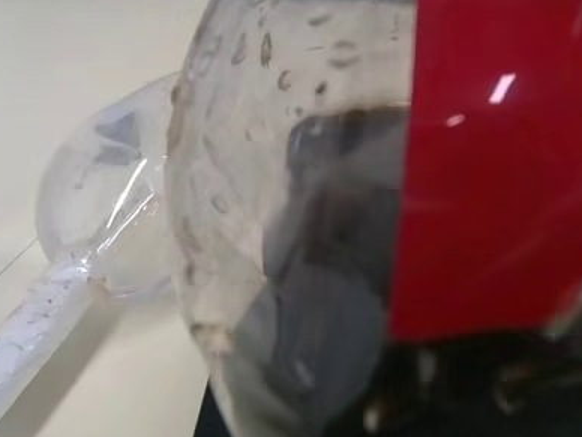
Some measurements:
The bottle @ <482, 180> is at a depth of 4 inches.
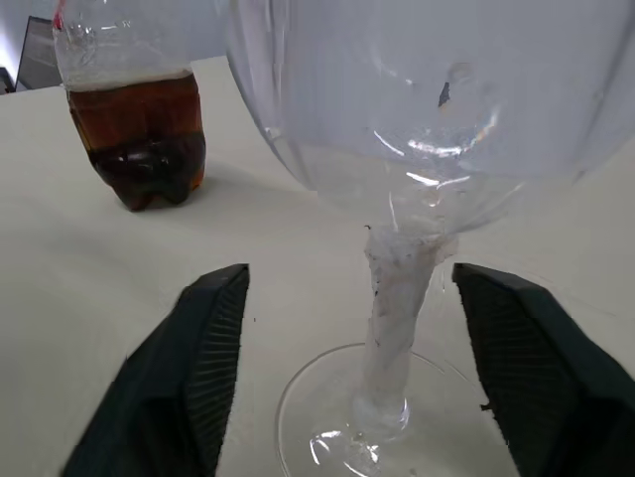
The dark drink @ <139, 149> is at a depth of 9 inches.
